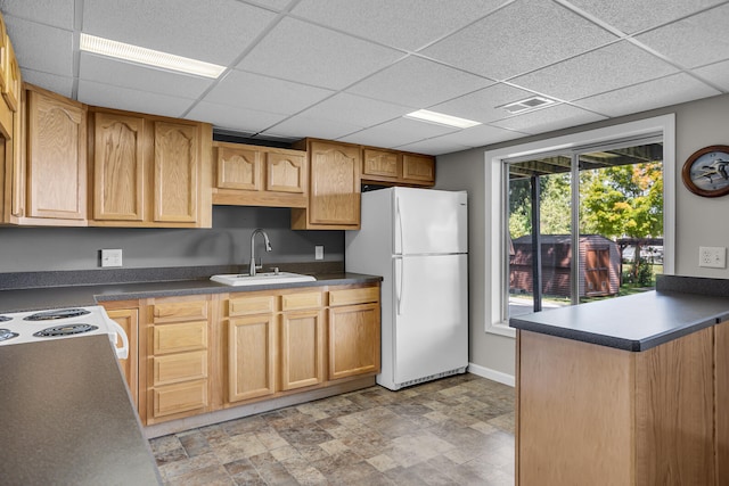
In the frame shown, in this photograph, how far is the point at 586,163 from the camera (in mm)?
3457

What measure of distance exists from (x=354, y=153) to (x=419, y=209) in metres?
0.76

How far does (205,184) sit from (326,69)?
4.70 feet

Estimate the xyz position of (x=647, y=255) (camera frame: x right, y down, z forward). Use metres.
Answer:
(1.93, 0.09, 3.08)

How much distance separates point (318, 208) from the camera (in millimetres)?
3750

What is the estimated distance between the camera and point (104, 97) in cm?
262

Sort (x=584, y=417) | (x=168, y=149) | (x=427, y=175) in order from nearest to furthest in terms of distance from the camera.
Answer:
(x=584, y=417)
(x=168, y=149)
(x=427, y=175)

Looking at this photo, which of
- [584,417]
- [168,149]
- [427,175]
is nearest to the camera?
[584,417]

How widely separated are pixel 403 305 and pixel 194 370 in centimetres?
162

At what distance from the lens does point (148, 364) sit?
2777 millimetres

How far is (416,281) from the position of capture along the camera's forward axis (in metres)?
3.73

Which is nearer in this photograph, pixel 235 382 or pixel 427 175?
pixel 235 382

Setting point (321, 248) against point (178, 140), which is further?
point (321, 248)

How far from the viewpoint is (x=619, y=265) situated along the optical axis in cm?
329

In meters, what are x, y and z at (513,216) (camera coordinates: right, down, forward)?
(1.32, -0.23, 4.02)

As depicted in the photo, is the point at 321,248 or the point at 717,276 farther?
the point at 321,248

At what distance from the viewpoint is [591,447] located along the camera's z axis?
1562 mm

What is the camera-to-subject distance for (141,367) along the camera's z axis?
275cm

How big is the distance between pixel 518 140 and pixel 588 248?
1.03 meters

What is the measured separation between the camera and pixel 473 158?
4.11 metres

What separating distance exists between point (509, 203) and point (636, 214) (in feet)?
3.55

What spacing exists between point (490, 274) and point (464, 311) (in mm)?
402

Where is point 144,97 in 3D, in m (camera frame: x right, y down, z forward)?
(-1.27, -0.84, 2.62)
